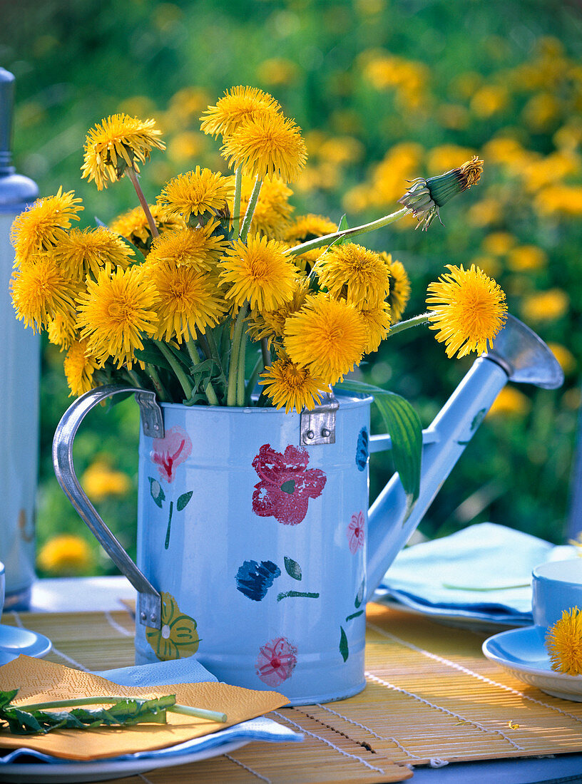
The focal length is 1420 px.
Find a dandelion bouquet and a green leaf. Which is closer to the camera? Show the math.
Dandelion bouquet: pixel (231, 271), depth ≈ 68.1 cm
Green leaf: pixel (399, 433), depth ≈ 78.6 cm
Comparison: 68.1 < 78.6
Closer: dandelion bouquet
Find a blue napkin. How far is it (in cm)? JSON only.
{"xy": [471, 573], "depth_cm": 92.9}
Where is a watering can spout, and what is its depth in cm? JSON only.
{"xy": [454, 436], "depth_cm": 82.6}
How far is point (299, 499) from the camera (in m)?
0.719
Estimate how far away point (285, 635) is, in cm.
72.2
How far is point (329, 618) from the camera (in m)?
0.733
